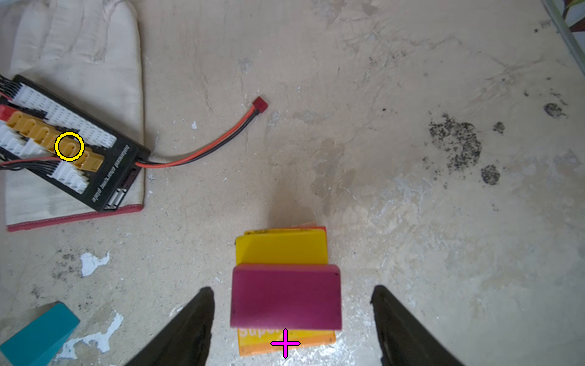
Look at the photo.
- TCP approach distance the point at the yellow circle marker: 121 millimetres.
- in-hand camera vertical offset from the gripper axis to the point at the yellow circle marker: 31 millimetres up.
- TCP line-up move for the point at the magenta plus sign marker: 3 millimetres left, 47 millimetres down.
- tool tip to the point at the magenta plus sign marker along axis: 6 millimetres.
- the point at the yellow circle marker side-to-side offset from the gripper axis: 199 millimetres left.
